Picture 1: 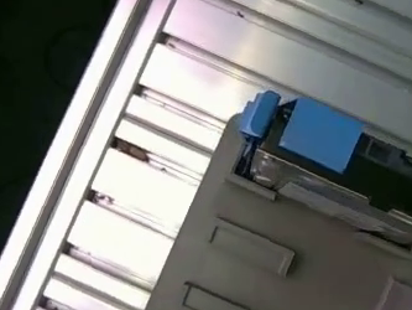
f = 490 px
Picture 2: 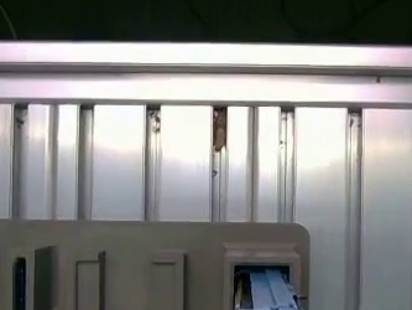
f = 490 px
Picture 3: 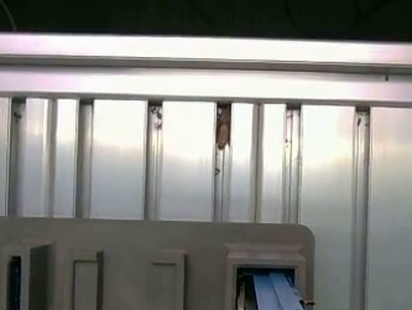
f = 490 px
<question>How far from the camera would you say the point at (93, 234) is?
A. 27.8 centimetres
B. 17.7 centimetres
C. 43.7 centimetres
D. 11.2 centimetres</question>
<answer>A</answer>
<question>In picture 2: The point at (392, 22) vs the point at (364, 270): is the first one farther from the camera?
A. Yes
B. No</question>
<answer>A</answer>
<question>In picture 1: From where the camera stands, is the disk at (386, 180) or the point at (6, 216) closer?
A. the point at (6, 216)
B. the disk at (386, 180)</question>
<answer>B</answer>
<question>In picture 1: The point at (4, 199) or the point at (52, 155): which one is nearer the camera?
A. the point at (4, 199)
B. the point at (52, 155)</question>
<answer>B</answer>
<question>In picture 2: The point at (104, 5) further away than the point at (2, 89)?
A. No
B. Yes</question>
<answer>B</answer>
